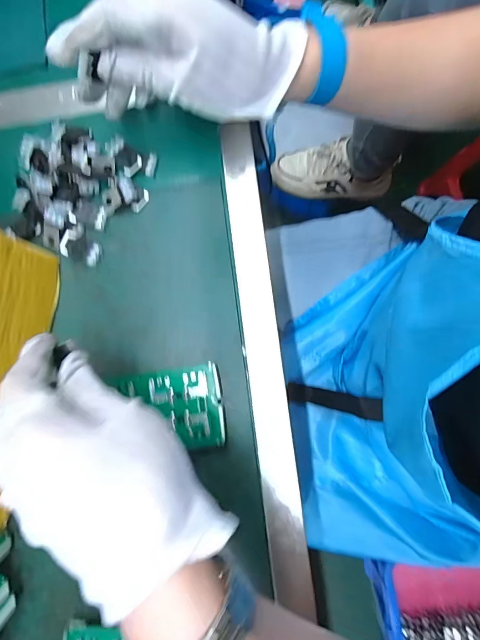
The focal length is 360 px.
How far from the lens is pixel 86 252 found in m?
0.278

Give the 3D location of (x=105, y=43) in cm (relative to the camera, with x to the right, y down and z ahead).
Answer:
(-8.3, -17.1, 22.4)

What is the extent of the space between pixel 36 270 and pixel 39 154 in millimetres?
85

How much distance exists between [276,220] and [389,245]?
659mm

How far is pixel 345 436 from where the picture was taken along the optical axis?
16.74 inches

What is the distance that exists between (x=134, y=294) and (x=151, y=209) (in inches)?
2.70

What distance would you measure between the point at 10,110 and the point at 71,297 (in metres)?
0.170

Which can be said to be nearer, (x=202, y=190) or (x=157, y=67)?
(x=157, y=67)

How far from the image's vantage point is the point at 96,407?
173 mm

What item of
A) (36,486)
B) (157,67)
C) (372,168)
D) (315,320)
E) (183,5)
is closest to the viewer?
(36,486)

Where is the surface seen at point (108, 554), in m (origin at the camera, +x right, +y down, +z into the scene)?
(-0.051, 0.091, 0.140)

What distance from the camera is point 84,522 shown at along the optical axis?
0.483ft

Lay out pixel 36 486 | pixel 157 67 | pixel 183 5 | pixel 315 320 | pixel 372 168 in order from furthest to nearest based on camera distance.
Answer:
1. pixel 372 168
2. pixel 315 320
3. pixel 157 67
4. pixel 183 5
5. pixel 36 486

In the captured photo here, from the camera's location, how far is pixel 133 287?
0.901ft

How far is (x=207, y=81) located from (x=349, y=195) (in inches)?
26.58

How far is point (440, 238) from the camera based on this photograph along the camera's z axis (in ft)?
0.761

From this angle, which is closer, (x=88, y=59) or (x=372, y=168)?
(x=88, y=59)

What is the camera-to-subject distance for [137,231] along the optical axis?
0.280m

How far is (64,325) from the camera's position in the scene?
26.3 centimetres

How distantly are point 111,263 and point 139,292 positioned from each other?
0.031 meters

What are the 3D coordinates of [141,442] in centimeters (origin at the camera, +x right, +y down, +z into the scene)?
(-4.2, 5.2, 15.3)

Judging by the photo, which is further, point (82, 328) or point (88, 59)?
point (82, 328)

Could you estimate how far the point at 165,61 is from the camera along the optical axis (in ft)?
0.756
